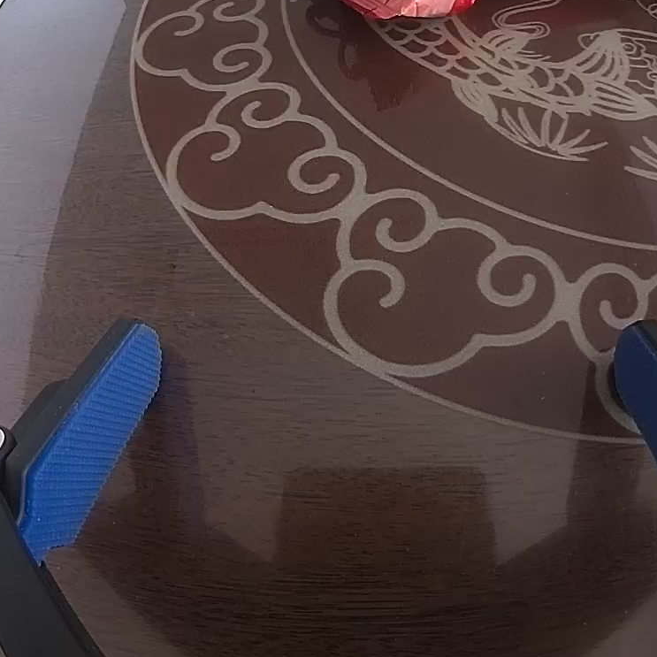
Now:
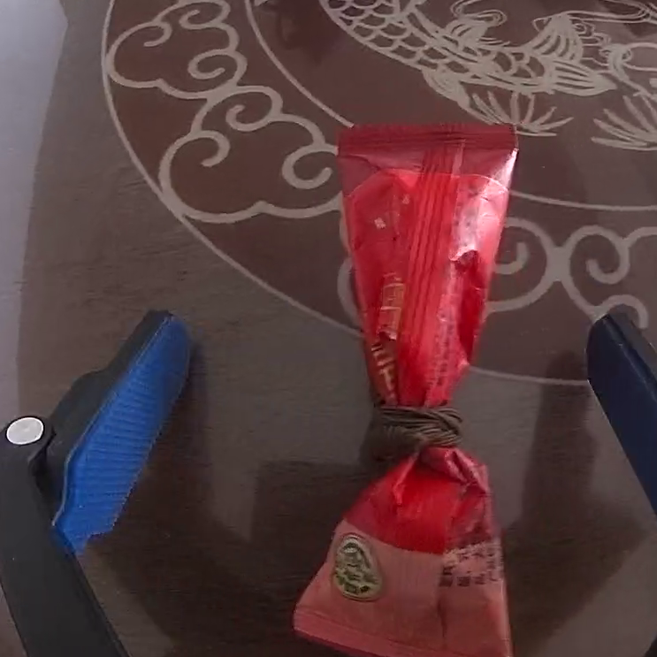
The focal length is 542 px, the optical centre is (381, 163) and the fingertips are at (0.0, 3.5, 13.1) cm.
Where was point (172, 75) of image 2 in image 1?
[197, 66]
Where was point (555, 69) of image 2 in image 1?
[596, 89]
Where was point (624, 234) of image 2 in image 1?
[646, 276]
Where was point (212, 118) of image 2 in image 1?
[228, 113]
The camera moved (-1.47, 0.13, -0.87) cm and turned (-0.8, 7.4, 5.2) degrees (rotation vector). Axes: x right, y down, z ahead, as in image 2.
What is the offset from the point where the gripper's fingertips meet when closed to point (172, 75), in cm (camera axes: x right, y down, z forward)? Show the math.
Same point in image 1: (197, 66)
Lens distortion: large, but it mostly cancels out here
Corrected for the turn = (197, 66) rotated by (0.8, -7.4, -5.2) degrees = (105, 74)
Parallax in x = 105 - 172 = -67 px
Pixels from centre = 105 - 381 = -276 px
Depth = (focal length · move right - pixels from centre · move ahead) / parallax = (542 · (-1.47) - (-276) · (-0.87)) / (-67) = (-796.74 - 240.12) / (-67) = -1036.86 / (-67) = 15.5 cm
Right of the camera ≈ -6.4 cm
Down from the camera ≈ -2.7 cm
Offset = (right, down, depth) - fingertips = (-6.4, -2.7, 15.5) - (0.0, 3.5, 13.1) = (-6.4, -6.2, 2.4) cm
Would closing now pinch that exact spot? no
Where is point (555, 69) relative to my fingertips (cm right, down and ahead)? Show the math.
Same point in image 1: (596, 89)
Lens distortion: too large to triangulate
Depth ≈ 17.1 cm
Right of the camera ≈ 5.8 cm
Down from the camera ≈ -3.1 cm
Offset = (right, down, depth) - fingertips = (5.8, -3.1, 17.1) - (0.0, 3.5, 13.1) = (5.8, -6.6, 4.0) cm
Would closing now pinch that exact spot? no
